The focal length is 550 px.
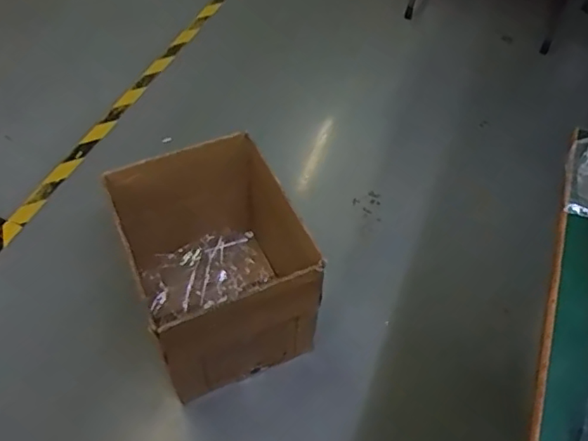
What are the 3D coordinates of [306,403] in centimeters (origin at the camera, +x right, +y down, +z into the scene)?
(2.6, 38.0, 114.7)

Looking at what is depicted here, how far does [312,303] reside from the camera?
1.019 metres

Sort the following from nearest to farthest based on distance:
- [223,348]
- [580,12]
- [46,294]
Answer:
1. [223,348]
2. [46,294]
3. [580,12]

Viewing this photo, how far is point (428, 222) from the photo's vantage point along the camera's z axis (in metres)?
1.374

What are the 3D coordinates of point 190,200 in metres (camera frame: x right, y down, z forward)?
(-0.224, -0.043, 1.197)

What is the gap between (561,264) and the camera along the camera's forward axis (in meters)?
0.477

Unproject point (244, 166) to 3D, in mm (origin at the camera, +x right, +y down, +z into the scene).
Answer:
(-106, -116, 1193)

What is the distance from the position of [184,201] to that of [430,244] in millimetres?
596

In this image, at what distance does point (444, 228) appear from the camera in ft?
4.425

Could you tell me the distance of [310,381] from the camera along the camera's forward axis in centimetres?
117.6

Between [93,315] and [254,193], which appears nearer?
[254,193]

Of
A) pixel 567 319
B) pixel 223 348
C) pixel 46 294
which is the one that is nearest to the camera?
pixel 567 319

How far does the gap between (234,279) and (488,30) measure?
1217 millimetres

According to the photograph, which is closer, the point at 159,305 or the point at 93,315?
the point at 159,305

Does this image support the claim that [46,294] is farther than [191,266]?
Yes

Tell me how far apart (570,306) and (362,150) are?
3.676 feet

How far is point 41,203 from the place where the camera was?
1449 mm

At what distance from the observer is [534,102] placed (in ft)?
7.308

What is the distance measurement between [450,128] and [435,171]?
12.5 centimetres

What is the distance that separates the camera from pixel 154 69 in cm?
174.4

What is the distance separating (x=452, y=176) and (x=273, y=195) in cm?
55.9

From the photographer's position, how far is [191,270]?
1.189m

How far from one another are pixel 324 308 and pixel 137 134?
0.922 metres
